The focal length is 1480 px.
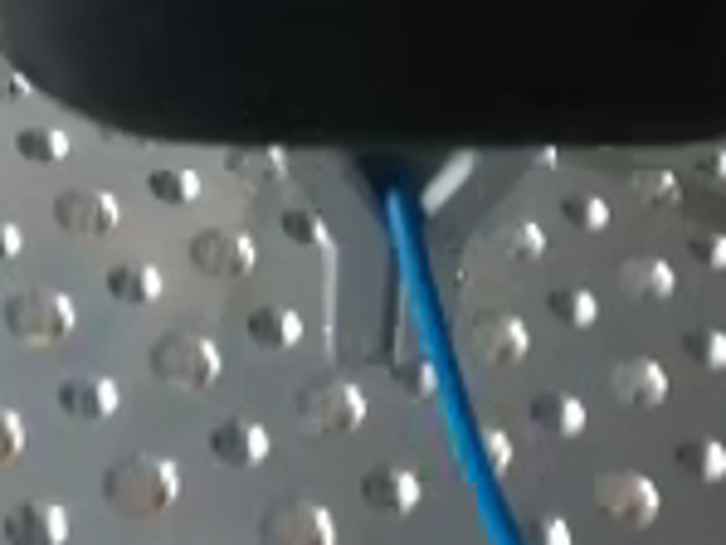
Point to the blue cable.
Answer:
(470, 450)

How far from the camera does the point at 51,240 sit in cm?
20.1

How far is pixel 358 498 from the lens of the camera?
18.7cm

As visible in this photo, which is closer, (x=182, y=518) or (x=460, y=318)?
(x=182, y=518)

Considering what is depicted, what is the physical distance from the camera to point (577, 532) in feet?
0.629

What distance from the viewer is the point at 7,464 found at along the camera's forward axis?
17.8 cm

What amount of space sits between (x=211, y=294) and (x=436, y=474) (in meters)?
0.039

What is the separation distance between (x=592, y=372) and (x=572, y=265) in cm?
2.0

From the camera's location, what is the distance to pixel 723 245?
232 millimetres

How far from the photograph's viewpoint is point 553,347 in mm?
210

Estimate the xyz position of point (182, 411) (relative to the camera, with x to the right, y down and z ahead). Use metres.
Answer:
(-0.023, 0.018, 0.189)

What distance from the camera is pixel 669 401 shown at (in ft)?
0.685

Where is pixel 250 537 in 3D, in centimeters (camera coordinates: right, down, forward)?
(-1.4, 3.2, 18.0)

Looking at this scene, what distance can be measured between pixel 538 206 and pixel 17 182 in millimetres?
79

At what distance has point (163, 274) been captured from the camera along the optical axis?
202 mm

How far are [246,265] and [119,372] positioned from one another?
0.088 ft
